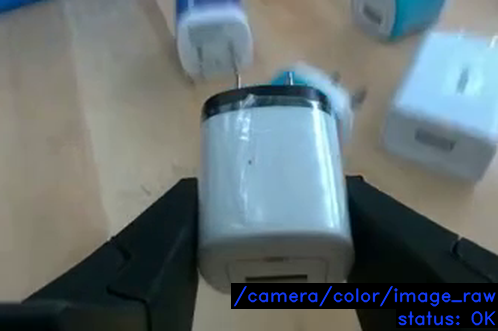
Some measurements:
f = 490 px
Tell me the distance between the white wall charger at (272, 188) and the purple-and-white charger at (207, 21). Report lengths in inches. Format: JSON {"answer_in": 4.4}
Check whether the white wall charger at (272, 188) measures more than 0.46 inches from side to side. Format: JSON {"answer": true}
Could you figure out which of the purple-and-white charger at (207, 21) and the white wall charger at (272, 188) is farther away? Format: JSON {"answer": "purple-and-white charger"}
